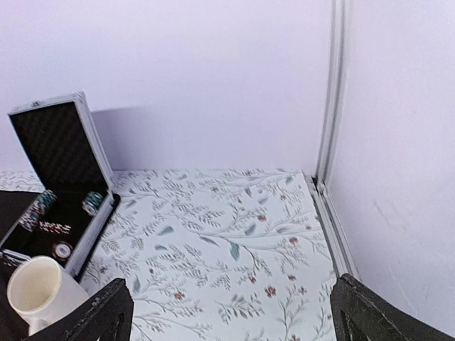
To line the gripper up with the cream mug at pixel column 43, row 294, it should move 26.6 cm to the left and 17.8 cm down.
Projected onto the approach axis, the distance from the fingertips to the cream mug at pixel column 43, row 294 comes to 8.2 cm.
